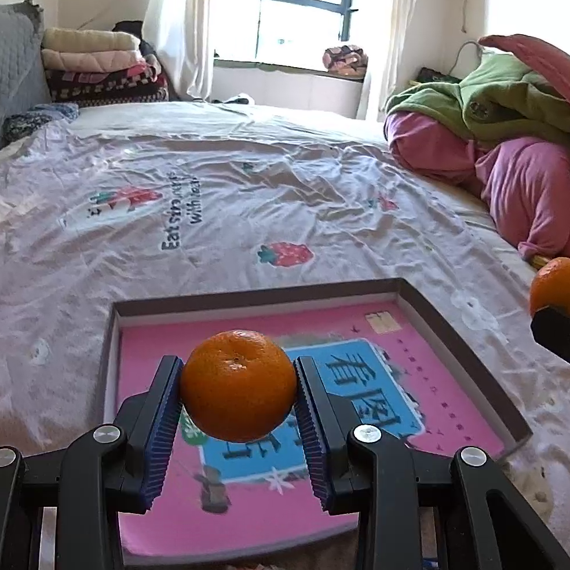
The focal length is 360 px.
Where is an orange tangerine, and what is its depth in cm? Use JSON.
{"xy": [238, 384], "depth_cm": 10.1}
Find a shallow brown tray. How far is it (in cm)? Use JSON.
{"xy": [453, 343], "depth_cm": 29.1}
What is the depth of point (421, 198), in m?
0.628
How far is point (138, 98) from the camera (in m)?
1.633
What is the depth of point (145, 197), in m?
0.556
